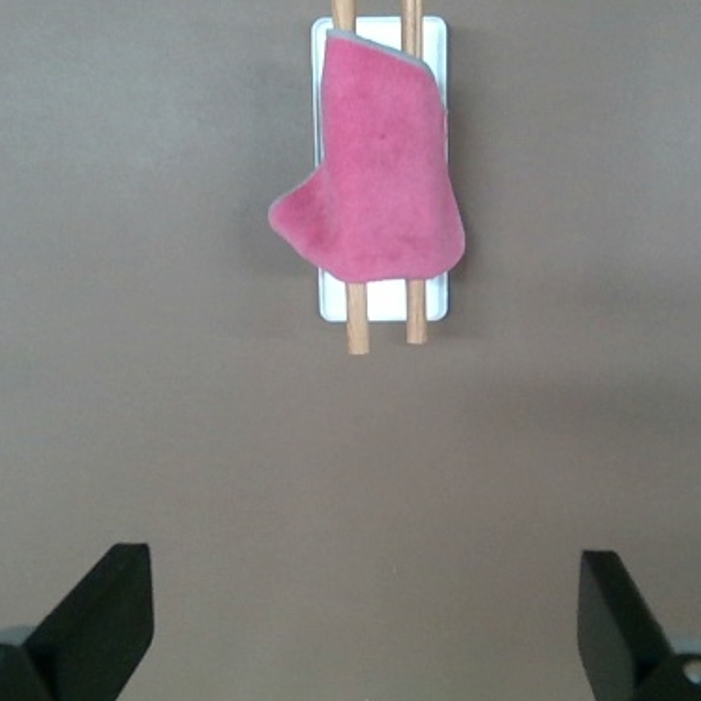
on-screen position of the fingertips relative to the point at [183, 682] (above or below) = above
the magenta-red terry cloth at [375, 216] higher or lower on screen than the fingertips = higher
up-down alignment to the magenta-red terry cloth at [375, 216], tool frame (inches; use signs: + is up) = 4
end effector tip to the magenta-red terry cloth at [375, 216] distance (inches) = 13
